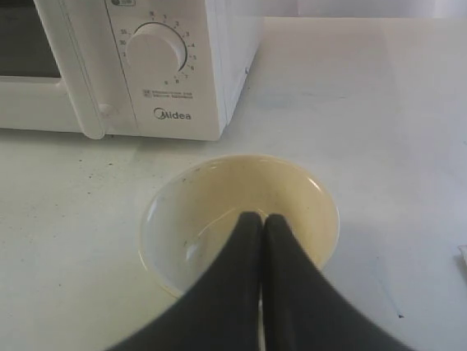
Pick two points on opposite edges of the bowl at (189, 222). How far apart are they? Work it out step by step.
Real span ≈ 12.8 cm
Opposite edges: (140, 239), (332, 200)
Span in the image = √((332 − 140)² + (239 − 200)²) = 196 px
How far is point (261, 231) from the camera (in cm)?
10.2
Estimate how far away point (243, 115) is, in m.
0.46
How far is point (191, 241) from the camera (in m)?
0.31
